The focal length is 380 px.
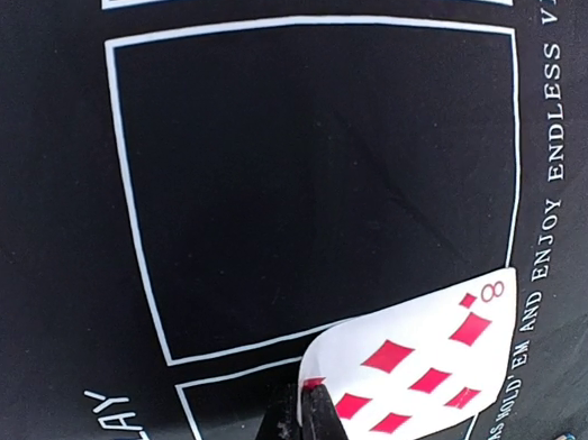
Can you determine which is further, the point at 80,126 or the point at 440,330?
the point at 440,330

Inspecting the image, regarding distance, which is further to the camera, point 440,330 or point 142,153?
point 440,330

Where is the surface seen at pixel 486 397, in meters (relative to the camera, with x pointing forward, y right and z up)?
(0.117, 0.069, -0.065)

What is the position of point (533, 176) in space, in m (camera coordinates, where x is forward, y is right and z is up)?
(0.092, 0.067, 0.011)

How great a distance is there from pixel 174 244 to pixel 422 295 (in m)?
0.062

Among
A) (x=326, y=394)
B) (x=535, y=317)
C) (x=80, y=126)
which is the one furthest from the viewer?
(x=535, y=317)

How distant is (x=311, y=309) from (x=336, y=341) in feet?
0.040

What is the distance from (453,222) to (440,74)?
3.6cm

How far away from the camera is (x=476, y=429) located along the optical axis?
0.124 metres

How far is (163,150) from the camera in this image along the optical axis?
0.229 feet

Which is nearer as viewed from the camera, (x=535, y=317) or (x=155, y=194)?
(x=155, y=194)

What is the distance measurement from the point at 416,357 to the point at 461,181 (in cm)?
5.0

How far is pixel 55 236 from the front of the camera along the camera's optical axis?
0.069 m

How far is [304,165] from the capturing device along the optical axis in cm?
7.7

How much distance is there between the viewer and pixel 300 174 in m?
0.077

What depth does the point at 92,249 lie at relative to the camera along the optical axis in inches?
2.83

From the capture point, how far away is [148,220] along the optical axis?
7.3 cm

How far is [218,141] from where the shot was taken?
7.2 cm

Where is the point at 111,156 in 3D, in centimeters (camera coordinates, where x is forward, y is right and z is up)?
(6.8, -3.5, 1.2)

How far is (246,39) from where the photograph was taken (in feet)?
0.219

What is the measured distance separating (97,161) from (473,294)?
9.9 centimetres

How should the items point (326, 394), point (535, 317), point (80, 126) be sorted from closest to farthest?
1. point (80, 126)
2. point (326, 394)
3. point (535, 317)
